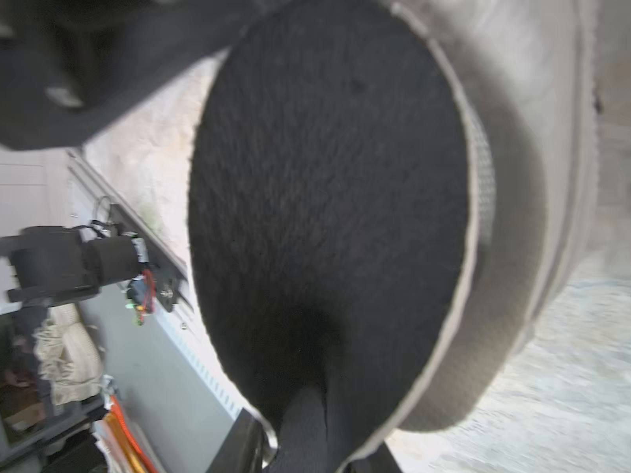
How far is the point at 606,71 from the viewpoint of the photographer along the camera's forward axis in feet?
0.432

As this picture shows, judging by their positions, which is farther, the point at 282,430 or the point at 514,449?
the point at 514,449

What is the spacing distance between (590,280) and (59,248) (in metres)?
0.479

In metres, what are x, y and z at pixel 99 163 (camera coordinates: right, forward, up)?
(-0.382, 0.457, 0.120)

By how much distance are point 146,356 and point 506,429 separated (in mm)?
531

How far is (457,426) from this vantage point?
0.620 ft

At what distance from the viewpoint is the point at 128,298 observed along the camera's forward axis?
0.419 meters

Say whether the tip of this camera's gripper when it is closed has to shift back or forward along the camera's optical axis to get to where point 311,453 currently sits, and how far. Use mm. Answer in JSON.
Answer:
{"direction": "back", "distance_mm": 29}

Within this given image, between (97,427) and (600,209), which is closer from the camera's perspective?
(600,209)

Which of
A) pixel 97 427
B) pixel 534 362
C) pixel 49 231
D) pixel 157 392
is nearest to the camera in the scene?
pixel 534 362

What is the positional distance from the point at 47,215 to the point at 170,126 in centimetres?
48.9

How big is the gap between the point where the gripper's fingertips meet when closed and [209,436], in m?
0.401

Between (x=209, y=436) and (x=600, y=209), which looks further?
(x=209, y=436)

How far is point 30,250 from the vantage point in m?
0.285

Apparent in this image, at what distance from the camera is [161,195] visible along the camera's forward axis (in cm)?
35.9

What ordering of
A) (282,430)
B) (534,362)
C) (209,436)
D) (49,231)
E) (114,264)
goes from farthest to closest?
(209,436)
(114,264)
(49,231)
(534,362)
(282,430)

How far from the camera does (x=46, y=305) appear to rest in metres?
0.298

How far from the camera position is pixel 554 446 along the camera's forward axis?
16.1 centimetres

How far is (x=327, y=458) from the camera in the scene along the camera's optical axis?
2.44 inches

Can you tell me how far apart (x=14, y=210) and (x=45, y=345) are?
280mm

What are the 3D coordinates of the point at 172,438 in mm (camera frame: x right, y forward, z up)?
(-263, 458, -346)

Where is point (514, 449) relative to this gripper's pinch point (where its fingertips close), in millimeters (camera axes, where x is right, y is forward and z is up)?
(133, 80, -73)

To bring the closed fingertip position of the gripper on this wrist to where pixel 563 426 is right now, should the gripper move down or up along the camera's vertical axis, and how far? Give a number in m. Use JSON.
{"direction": "down", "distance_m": 0.048}

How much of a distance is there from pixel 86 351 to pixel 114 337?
109mm

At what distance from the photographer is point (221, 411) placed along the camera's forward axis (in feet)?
1.158

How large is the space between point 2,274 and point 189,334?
213mm

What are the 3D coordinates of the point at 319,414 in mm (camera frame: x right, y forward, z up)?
(1, 64, -41)
